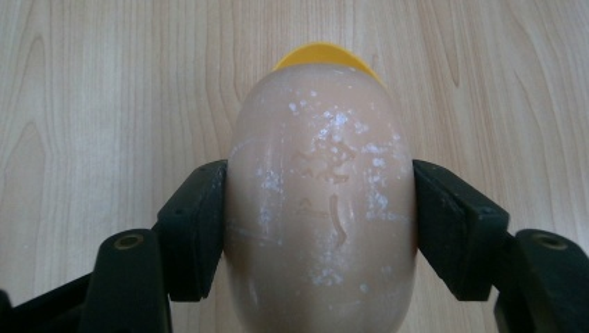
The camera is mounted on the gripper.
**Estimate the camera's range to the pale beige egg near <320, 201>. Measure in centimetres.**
~7.4 centimetres

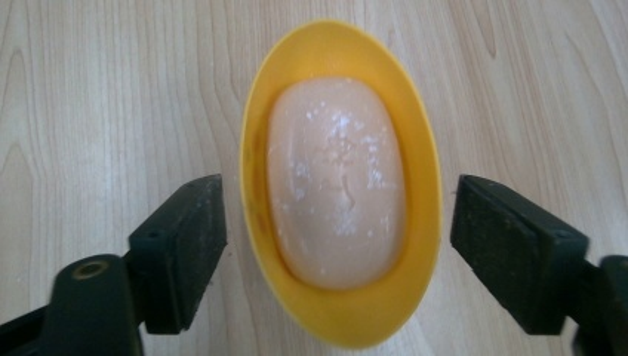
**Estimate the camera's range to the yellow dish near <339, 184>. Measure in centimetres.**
~12.7 centimetres

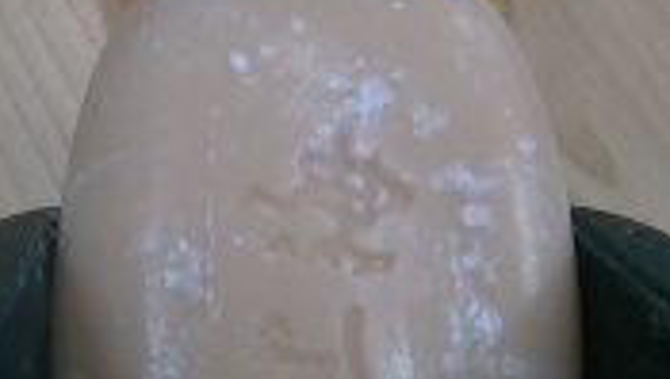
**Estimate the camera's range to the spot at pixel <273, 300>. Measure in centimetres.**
~7.6 centimetres

